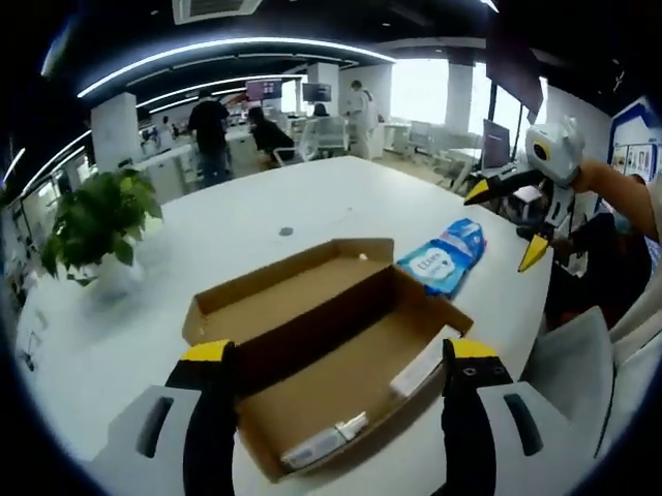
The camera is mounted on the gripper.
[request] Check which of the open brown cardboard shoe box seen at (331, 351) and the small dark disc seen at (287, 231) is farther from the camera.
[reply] The small dark disc.
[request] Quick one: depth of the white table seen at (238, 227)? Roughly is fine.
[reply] About 575 mm.
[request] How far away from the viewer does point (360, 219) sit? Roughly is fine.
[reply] About 613 mm.
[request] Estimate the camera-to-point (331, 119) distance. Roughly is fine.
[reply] About 2903 mm.
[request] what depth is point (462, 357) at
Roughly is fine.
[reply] About 88 mm.
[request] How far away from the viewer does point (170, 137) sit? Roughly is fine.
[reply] About 3374 mm.
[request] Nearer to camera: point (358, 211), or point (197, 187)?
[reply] Point (358, 211).
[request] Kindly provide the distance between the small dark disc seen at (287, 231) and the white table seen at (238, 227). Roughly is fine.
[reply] About 153 mm.
